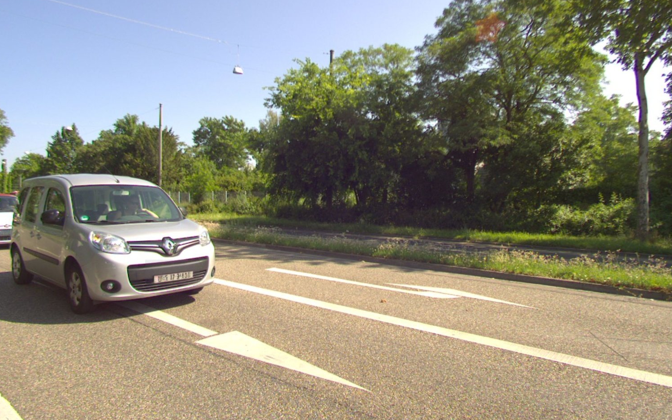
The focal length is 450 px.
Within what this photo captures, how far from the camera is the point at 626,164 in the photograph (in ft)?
75.0

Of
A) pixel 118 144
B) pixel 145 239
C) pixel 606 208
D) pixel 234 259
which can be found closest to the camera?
pixel 145 239

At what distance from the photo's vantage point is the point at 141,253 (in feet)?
17.2

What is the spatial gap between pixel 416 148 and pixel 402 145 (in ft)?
10.7

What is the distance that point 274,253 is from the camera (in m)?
11.3

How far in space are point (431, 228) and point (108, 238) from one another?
1817cm

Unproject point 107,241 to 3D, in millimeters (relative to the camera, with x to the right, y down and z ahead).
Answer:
(-2747, 364, 5278)

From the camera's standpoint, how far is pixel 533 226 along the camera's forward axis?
1924 cm

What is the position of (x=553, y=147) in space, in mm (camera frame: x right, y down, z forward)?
(9040, -2542, 18984)

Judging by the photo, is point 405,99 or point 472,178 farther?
point 472,178

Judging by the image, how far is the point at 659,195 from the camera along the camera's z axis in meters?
20.7

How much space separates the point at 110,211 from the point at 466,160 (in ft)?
68.1

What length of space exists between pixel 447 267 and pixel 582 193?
1732 cm

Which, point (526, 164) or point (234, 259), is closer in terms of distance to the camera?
point (234, 259)

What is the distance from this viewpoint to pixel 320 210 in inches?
1055

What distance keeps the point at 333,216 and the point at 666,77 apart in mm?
16112

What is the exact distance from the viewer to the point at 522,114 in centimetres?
2320

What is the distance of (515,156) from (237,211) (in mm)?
19591

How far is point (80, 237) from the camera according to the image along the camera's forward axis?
5266 millimetres

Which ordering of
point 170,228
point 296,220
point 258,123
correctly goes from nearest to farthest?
point 170,228, point 296,220, point 258,123

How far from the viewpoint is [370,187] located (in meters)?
25.0

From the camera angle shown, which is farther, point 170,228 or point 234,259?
point 234,259

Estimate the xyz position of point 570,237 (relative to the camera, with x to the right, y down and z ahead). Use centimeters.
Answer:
(936, 103, 1834)
